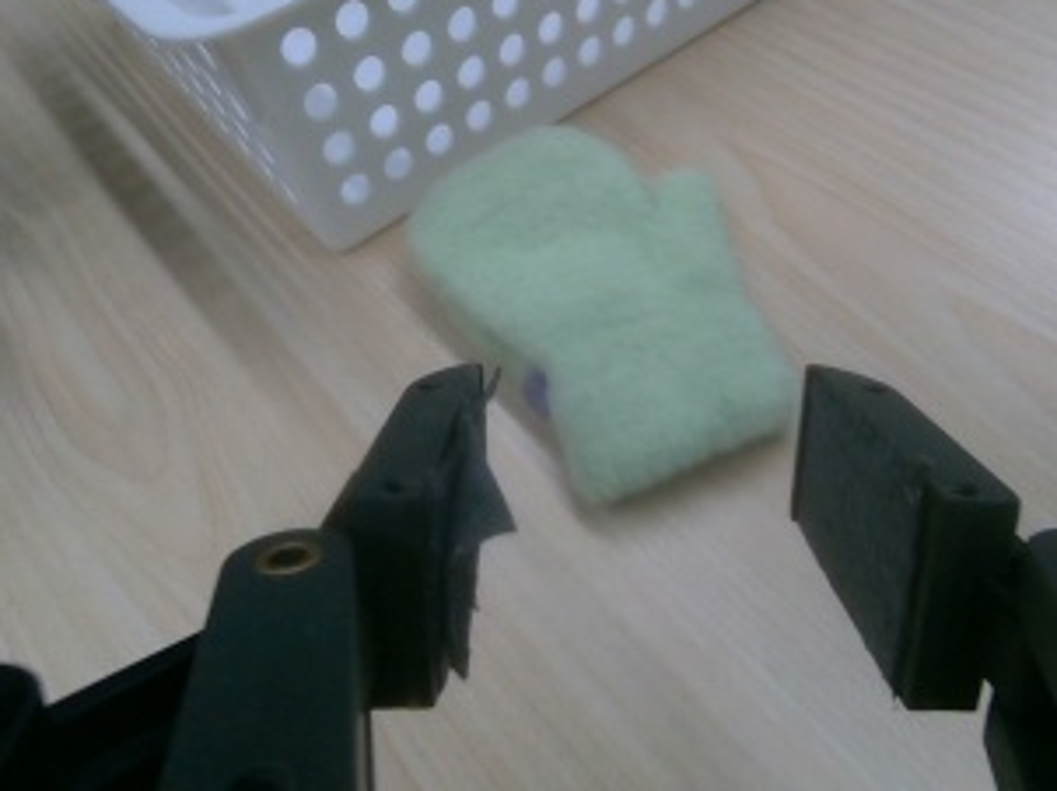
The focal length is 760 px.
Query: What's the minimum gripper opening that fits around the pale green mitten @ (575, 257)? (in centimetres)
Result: It measures about 7.3 centimetres.
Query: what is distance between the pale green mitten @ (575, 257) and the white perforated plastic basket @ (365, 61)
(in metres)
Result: Approximately 0.074 metres.
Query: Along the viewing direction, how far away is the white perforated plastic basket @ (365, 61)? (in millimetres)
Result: That's 195 millimetres.
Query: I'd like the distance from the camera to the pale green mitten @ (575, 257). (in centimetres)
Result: 20.8 centimetres from the camera.
